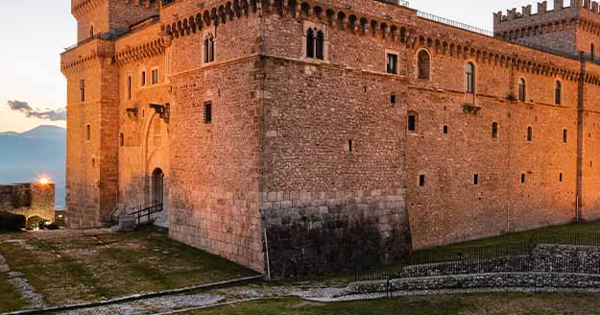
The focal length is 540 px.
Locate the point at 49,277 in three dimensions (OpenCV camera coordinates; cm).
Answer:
(-896, 431, 2255)

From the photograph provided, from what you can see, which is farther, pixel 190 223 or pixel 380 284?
pixel 190 223

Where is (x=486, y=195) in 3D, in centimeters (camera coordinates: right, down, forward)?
(1173, 243, 3273)

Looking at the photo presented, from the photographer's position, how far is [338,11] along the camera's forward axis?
24.7 metres

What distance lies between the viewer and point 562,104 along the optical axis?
122ft

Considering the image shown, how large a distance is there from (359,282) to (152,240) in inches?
505

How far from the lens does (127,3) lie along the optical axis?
40204mm

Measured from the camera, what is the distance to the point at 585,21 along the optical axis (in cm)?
3798

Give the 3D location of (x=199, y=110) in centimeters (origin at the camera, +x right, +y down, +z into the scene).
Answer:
(-470, -233, 2753)

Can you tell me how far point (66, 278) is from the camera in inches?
877

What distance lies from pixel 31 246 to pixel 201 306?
12.9 meters

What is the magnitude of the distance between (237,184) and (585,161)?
2834 cm

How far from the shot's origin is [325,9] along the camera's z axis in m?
24.4

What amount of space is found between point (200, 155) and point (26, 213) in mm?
25919

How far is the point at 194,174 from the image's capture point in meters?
27.8

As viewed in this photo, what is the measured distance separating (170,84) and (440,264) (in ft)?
55.1

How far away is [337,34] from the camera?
2504 cm

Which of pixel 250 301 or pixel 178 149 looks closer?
pixel 250 301

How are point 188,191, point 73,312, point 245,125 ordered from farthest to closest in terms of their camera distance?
point 188,191, point 245,125, point 73,312

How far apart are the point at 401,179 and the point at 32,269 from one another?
52.6ft

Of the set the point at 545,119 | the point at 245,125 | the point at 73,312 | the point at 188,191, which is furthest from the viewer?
the point at 545,119

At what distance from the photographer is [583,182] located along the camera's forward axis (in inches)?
1511
